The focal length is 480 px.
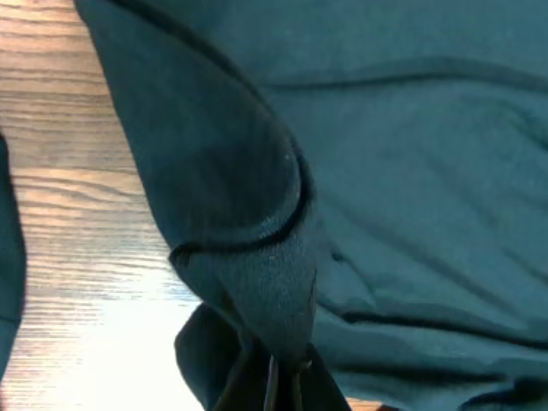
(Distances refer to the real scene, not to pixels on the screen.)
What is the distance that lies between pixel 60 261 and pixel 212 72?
5.49 inches

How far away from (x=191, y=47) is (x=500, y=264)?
0.738 feet

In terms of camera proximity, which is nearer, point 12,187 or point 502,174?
point 12,187

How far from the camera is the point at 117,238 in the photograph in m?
0.273

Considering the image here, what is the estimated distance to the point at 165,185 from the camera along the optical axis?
255mm

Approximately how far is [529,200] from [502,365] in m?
0.123

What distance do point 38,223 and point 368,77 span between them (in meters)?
0.198

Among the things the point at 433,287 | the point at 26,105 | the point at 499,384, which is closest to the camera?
the point at 26,105

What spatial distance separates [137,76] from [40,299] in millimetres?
144

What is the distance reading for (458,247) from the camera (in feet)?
0.944

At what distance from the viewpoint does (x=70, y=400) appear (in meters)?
0.306

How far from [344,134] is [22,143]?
0.172 meters

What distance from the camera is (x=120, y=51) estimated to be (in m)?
0.235

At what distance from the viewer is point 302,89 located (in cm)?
25.1

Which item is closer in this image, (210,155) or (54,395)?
(210,155)

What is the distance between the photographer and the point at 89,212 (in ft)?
0.873

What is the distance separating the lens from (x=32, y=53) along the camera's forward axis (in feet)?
0.776

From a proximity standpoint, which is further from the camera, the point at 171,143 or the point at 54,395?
the point at 54,395

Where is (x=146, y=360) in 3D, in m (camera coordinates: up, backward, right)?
(-0.098, -0.302, -0.080)

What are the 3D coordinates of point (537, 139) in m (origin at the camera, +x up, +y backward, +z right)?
(0.039, -0.274, 0.155)

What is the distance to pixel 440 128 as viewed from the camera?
266 mm

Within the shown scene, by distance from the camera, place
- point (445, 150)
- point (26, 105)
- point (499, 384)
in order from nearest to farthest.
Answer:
point (26, 105)
point (445, 150)
point (499, 384)

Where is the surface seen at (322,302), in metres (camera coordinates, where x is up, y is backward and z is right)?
(-0.059, -0.291, 0.030)
